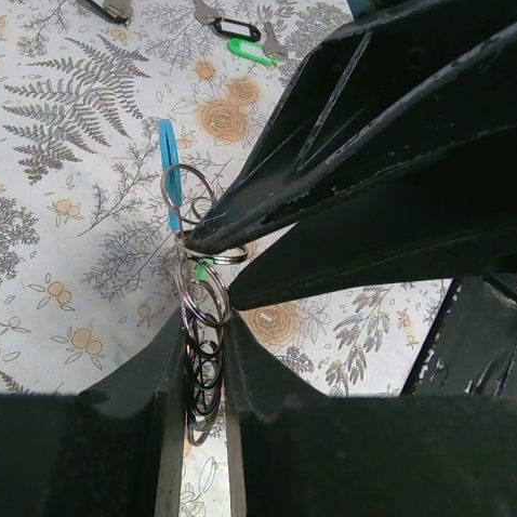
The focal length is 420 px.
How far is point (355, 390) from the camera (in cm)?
29.0
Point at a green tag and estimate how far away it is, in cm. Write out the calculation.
Pixel: (249, 51)
Endpoints: (229, 42), (271, 58)
Size in the image = sqrt((271 - 229)^2 + (58 - 42)^2) = 45 px
Physical size ≈ 4.3 cm
Depth = focal length * physical size / size in the image = 420 * 4.3 / 45 = 40.1 cm
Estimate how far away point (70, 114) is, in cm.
32.0
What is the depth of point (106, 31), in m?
0.361
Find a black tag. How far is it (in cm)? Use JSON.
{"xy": [232, 26], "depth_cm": 39.5}
